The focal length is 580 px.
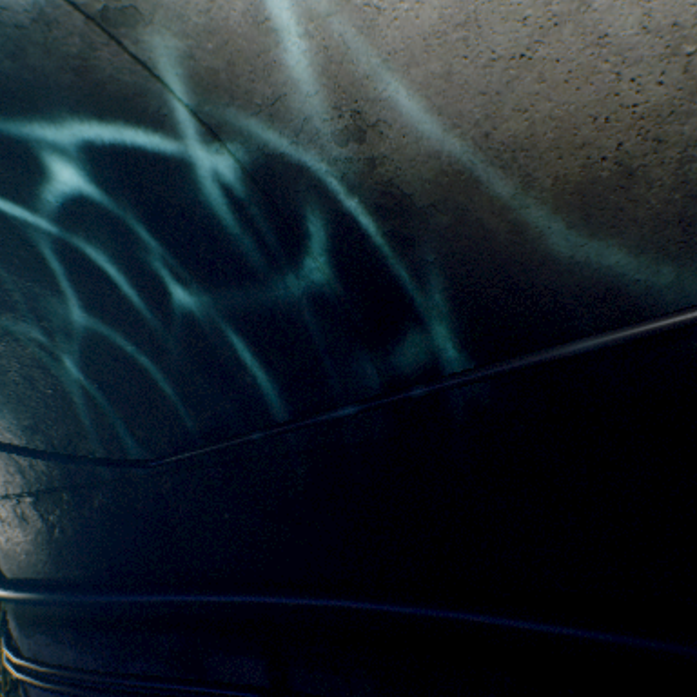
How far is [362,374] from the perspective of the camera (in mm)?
2131

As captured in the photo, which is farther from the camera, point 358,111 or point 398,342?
point 398,342

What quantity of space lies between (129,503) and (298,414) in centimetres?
130

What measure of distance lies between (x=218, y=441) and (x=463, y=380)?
124 centimetres

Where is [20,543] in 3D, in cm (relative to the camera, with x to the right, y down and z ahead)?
(-209, 125, 355)

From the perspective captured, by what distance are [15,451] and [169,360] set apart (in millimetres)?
881

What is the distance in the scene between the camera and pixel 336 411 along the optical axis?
2.00 m

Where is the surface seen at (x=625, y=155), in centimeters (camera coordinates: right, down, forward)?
(59, -41, 130)

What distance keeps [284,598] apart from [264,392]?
2.91ft

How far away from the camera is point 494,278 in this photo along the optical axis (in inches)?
64.4

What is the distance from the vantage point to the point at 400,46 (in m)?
1.40

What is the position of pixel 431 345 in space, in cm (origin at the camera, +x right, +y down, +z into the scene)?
(26, 0, 189)

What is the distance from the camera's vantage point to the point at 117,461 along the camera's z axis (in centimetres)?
278

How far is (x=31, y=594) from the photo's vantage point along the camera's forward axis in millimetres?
3335

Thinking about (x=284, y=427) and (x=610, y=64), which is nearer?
(x=610, y=64)

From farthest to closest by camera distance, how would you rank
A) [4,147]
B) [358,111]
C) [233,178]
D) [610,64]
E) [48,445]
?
[48,445]
[4,147]
[233,178]
[358,111]
[610,64]

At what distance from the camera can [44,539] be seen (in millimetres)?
3377

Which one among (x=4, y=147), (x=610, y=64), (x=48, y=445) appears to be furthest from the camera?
(x=48, y=445)

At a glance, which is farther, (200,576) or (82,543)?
(82,543)

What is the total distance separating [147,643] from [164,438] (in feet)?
3.96

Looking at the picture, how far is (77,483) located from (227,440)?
129 cm

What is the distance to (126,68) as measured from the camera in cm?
175

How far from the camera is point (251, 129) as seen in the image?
1.77 meters
